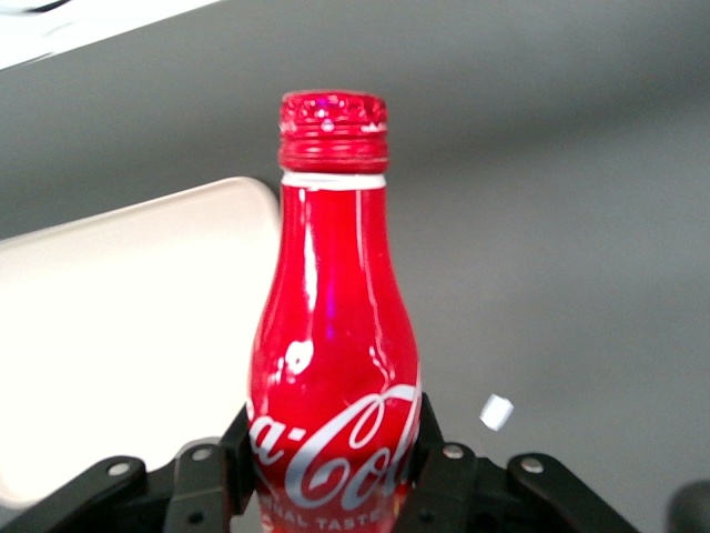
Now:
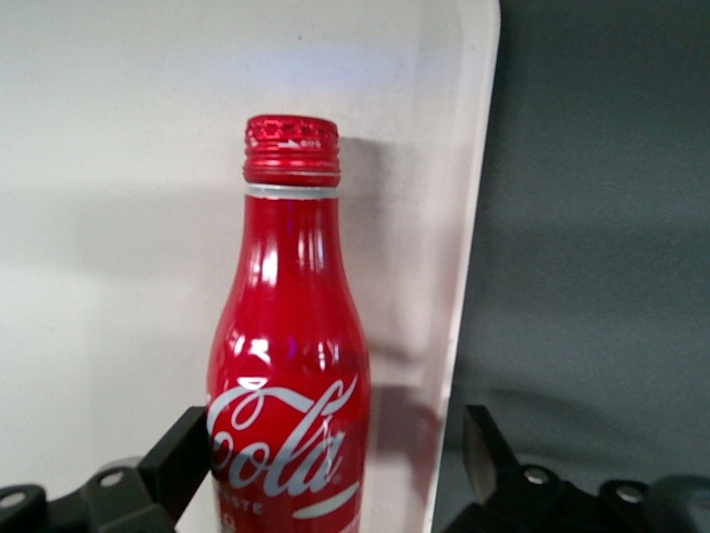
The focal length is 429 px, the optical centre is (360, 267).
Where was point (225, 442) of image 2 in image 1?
moved
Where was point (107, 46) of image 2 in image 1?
[152, 242]
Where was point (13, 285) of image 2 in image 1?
[135, 348]
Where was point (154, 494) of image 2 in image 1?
on the gripper
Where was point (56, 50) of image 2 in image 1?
[134, 249]
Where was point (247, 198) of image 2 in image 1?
moved
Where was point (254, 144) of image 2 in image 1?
moved
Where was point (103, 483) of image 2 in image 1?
on the gripper
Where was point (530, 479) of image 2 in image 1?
on the gripper
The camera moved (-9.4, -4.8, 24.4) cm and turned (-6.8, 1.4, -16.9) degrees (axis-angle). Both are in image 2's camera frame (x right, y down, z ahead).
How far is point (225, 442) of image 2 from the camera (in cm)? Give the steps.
Same point in image 1: it moved, so can't triangulate
Estimated depth ≈ 12.0 cm
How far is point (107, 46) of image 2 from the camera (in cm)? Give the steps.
Same point in image 1: (152, 242)
Lens distortion: small
Corrected for the turn = (152, 242) rotated by (6.8, -1.4, 16.9) degrees = (159, 127)
Parallax in y = 127 - 46 = 81 px
Pixels from centre = 127 - 267 = -140 px
Depth = (focal length × move down - pixels from centre × move ahead) / parallax = (429 × (-4.8) - (-140) × 24.4) / 81 = (-2059.2 - (-3416)) / 81 = 1356.8 / 81 = 16.8 cm
